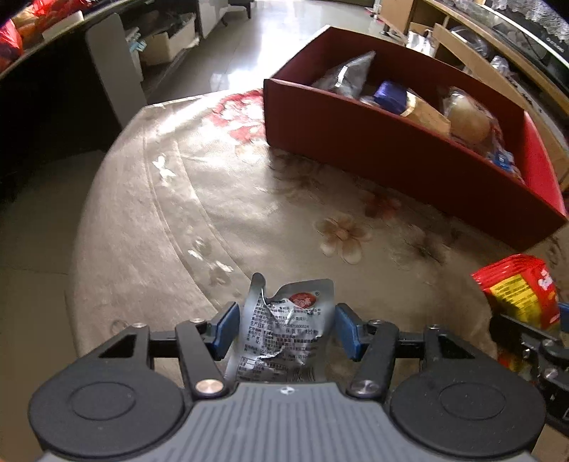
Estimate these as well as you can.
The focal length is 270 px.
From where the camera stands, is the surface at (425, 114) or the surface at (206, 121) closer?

surface at (425, 114)

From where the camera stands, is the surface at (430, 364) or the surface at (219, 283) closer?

surface at (430, 364)

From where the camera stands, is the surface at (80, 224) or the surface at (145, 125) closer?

surface at (80, 224)

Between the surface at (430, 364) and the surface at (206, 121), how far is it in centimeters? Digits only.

26.4

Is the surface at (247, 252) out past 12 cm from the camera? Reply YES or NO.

YES

